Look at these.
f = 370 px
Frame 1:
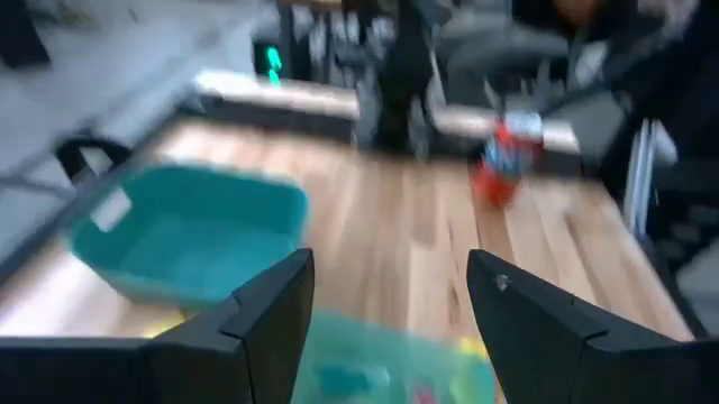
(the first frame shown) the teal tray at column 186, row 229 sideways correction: left 22.3 centimetres
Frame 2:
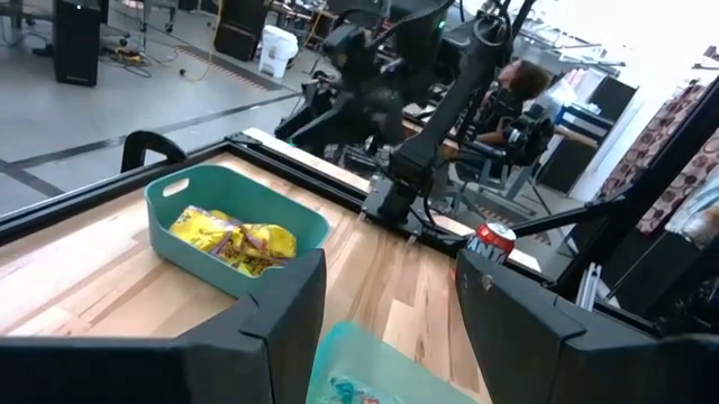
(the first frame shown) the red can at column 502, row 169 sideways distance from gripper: right 17.5 centimetres
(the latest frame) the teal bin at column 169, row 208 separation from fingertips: 43.8 centimetres
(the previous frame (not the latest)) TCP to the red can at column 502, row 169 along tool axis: 37.2 centimetres
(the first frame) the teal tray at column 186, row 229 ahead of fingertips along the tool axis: 30.3 centimetres
